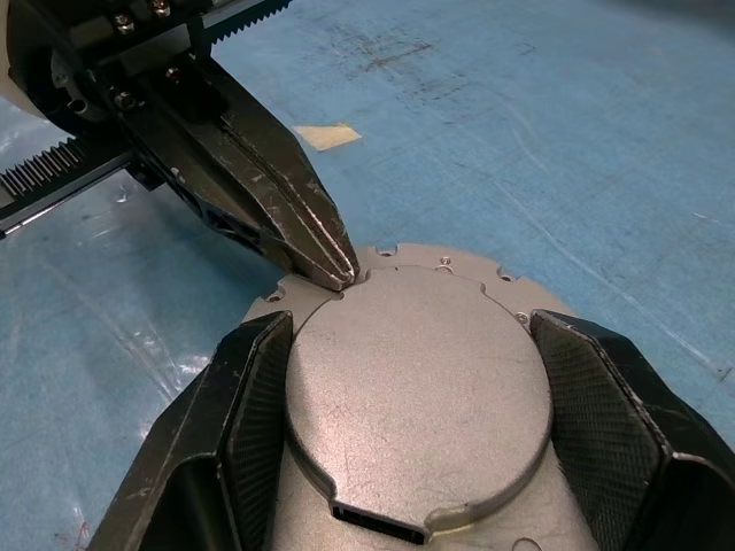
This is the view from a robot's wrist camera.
<question>Is it point [686, 250] or the lid at [419, 396] that's closer to the camera?</question>
<answer>The lid at [419, 396].</answer>
<question>What's the distance between point [686, 250] and the lid at [419, 396], in millimeters?</question>
<answer>About 143 millimetres.</answer>
<question>Between point [525, 347] and point [95, 214], what's the distance, in millimeters?</question>
<answer>About 183 millimetres.</answer>
<question>I want to know how far point [525, 347] is from the camera. Use millimeters.</question>
<answer>About 96 millimetres.</answer>
